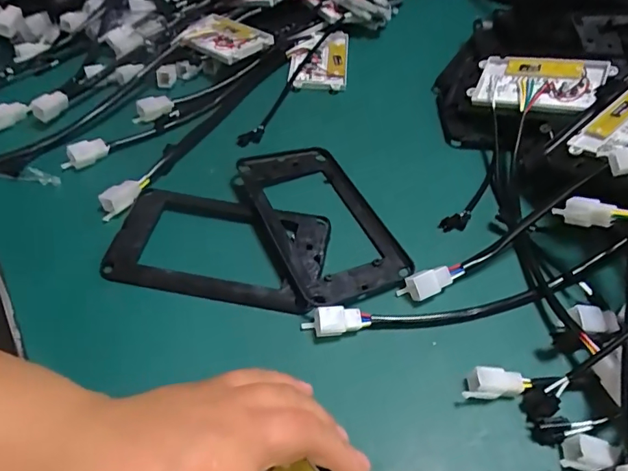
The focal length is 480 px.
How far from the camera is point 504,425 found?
0.291m

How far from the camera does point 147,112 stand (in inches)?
18.29

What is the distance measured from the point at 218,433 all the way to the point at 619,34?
1.748 ft

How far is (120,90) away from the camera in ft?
1.617

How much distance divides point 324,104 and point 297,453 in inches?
14.23

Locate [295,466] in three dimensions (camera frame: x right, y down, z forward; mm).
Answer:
(-10, 126, 265)

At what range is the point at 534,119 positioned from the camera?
0.435 meters

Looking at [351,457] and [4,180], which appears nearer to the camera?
[351,457]

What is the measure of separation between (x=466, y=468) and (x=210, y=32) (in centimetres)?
47.8

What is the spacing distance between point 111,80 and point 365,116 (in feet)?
0.897

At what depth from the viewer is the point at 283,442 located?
0.234 meters

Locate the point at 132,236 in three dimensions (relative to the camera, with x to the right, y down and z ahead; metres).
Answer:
(-0.133, 0.001, 0.356)

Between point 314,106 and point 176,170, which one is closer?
point 176,170

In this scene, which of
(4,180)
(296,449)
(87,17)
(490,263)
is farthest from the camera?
(87,17)

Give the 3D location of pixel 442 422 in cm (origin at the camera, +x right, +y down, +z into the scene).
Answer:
(7.8, 11.3, 29.3)

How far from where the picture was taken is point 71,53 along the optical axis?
1.761 feet

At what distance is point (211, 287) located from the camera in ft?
1.106

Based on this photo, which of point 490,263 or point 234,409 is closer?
point 234,409

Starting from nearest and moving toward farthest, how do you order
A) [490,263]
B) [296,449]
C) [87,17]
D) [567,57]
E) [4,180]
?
[296,449] → [490,263] → [4,180] → [567,57] → [87,17]

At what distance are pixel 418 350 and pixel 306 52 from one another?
0.369 m

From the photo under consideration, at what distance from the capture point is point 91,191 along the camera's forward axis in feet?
1.298

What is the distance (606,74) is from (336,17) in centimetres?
28.8

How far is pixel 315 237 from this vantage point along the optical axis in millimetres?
365
